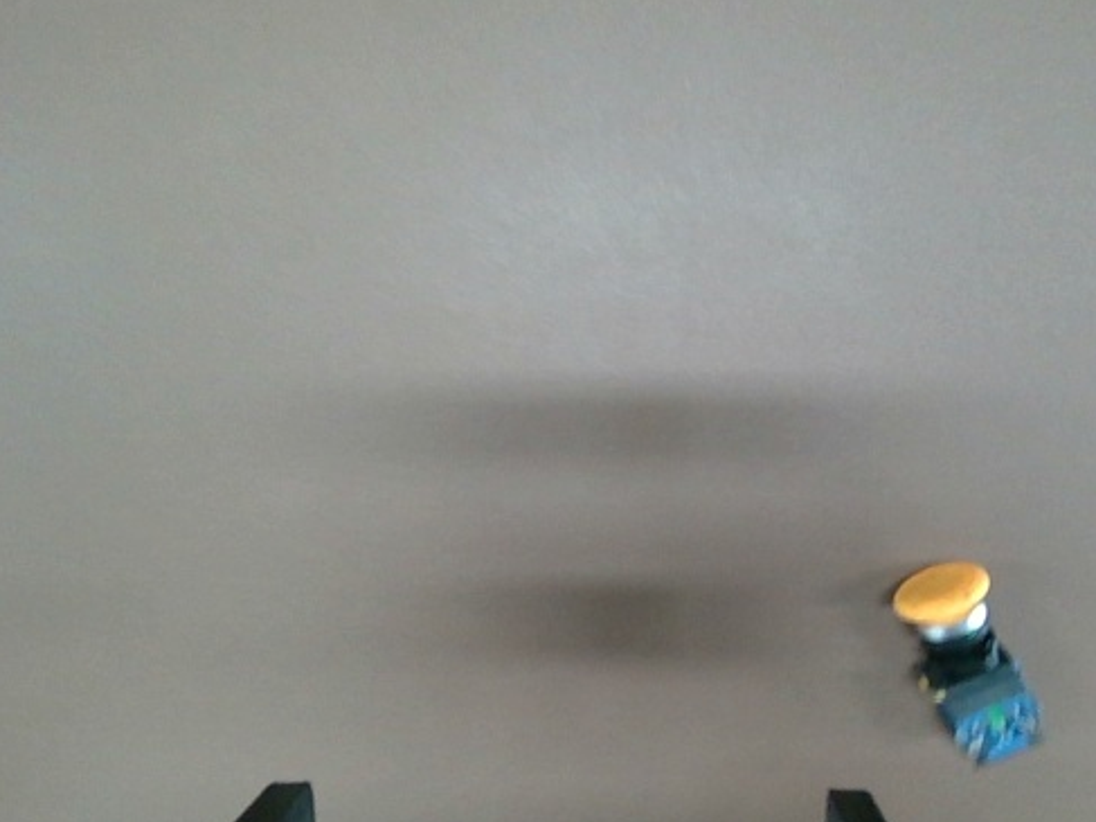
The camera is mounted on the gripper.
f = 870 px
How wide must the gripper open to fit around the orange-yellow cap at (941, 593)?
37 mm

In this picture, how far from the camera is the orange-yellow cap at (941, 593)?
356 mm

